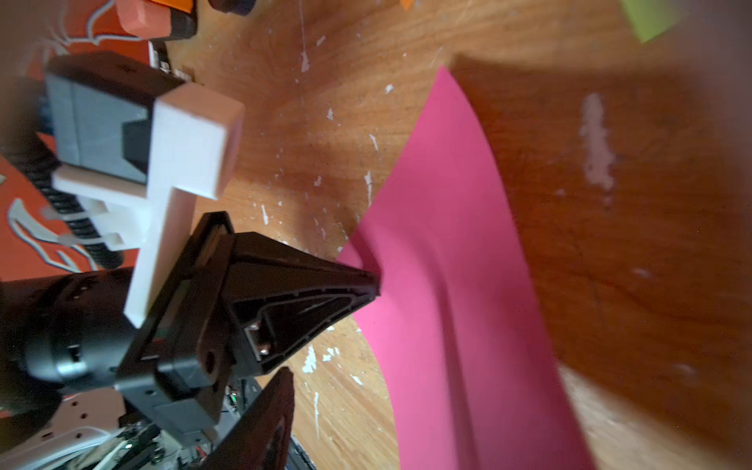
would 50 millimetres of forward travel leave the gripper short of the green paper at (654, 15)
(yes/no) No
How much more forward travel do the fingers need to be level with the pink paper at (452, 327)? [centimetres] 3 centimetres
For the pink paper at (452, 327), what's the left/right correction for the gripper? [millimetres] Right 39 millimetres
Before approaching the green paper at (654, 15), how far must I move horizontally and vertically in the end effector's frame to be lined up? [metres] Right 0.08 metres / up 0.10 metres
